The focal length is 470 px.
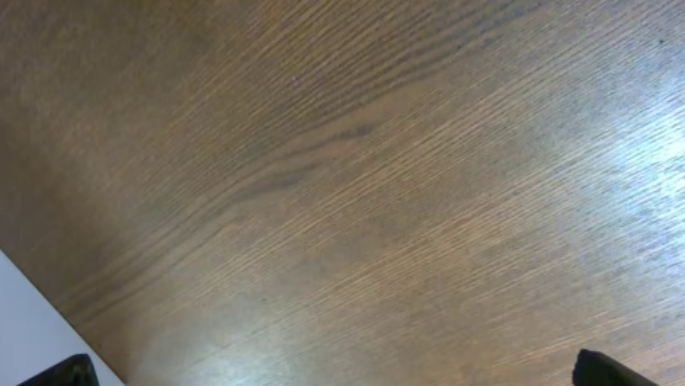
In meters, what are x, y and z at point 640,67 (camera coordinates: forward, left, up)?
(0.230, -0.141, 0.059)

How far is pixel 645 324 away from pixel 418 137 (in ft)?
0.602

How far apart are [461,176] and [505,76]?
0.186 ft

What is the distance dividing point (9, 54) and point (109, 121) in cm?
6.6

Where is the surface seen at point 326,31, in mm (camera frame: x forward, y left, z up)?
(239, 8, 81)

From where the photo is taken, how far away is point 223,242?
0.987 feet

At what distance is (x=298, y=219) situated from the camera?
0.287 m

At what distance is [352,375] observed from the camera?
337mm

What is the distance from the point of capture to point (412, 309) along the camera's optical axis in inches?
12.02

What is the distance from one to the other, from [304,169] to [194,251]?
98 mm

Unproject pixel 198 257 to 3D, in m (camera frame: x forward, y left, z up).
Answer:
(0.308, 0.095, -0.042)

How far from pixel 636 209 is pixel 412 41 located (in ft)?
0.497

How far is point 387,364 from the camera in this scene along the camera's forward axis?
0.328 m

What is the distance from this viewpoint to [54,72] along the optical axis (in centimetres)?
26.4

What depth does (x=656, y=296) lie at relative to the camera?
0.280 metres

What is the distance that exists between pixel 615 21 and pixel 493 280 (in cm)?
15.1

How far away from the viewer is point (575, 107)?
240 mm

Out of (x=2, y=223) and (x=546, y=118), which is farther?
(x=2, y=223)

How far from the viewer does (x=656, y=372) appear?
0.304m

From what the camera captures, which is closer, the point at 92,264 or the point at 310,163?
the point at 310,163

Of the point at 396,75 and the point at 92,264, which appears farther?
the point at 92,264

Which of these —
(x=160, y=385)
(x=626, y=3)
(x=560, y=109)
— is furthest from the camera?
(x=160, y=385)

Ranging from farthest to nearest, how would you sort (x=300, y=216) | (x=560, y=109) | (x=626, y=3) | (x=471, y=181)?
(x=300, y=216) → (x=471, y=181) → (x=560, y=109) → (x=626, y=3)
